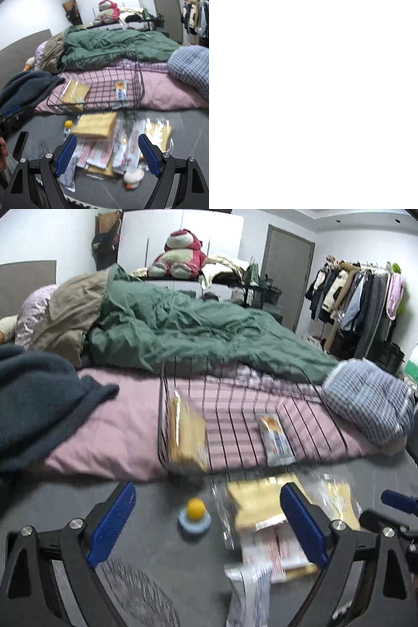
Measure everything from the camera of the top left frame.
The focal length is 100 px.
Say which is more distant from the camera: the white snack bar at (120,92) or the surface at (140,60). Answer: The surface at (140,60).
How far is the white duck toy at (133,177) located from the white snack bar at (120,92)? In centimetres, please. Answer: 25.4 cm.
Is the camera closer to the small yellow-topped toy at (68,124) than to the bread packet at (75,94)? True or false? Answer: True.
